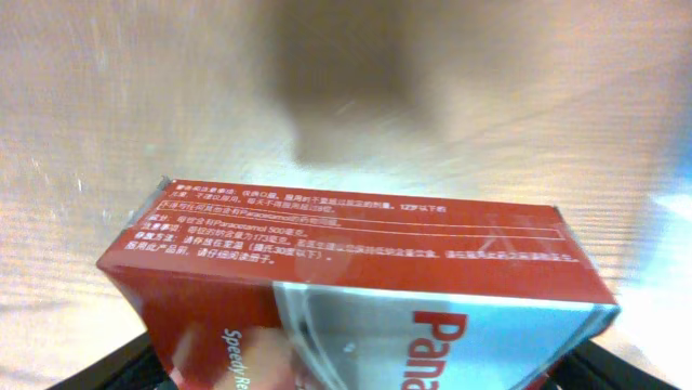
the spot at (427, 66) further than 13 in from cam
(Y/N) N
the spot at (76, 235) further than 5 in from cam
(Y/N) Y
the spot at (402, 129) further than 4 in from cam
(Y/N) Y
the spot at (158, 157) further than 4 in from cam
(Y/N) Y
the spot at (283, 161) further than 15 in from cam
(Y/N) N
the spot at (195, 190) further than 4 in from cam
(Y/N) N
